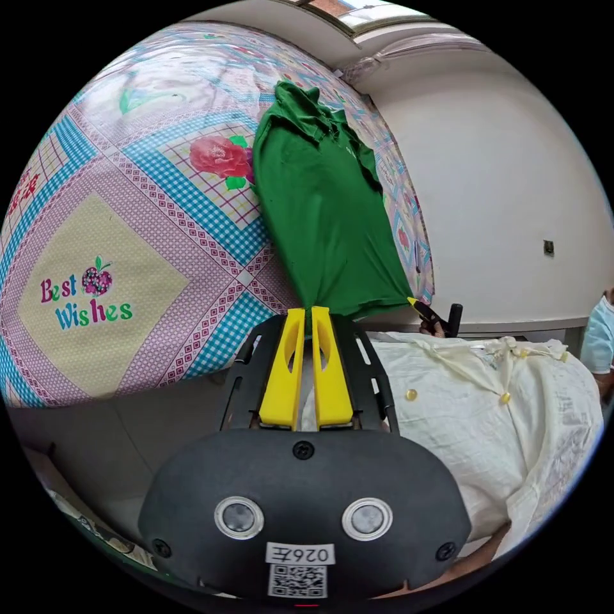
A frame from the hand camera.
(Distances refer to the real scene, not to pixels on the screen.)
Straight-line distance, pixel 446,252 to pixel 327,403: 149.9 cm.
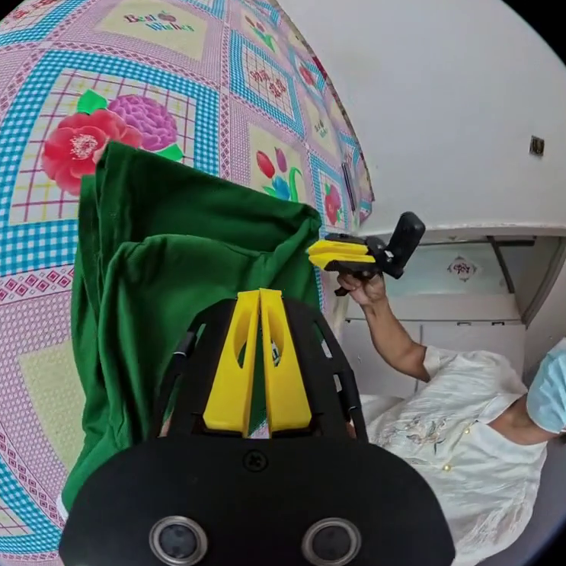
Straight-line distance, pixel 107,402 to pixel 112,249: 12.7 cm.
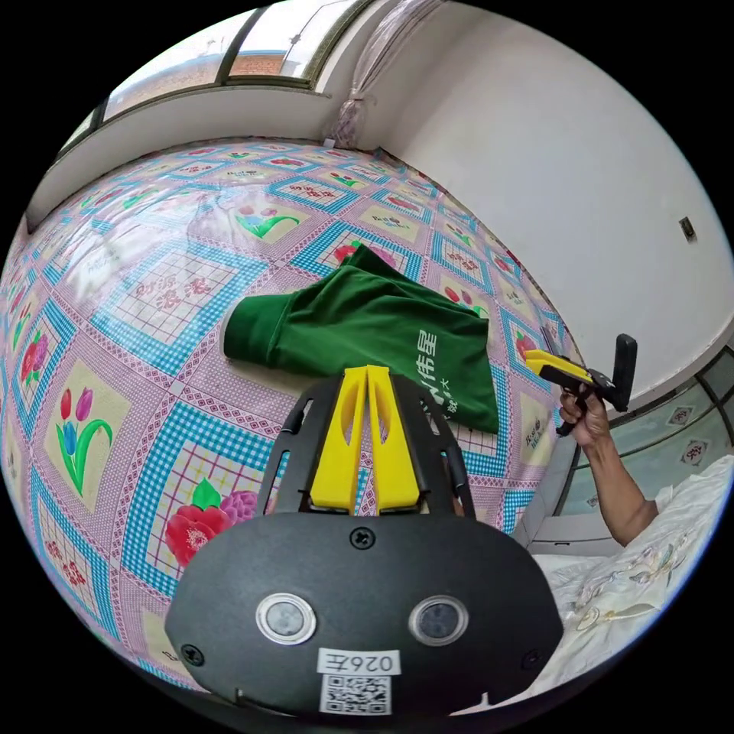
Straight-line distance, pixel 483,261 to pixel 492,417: 72.9 cm.
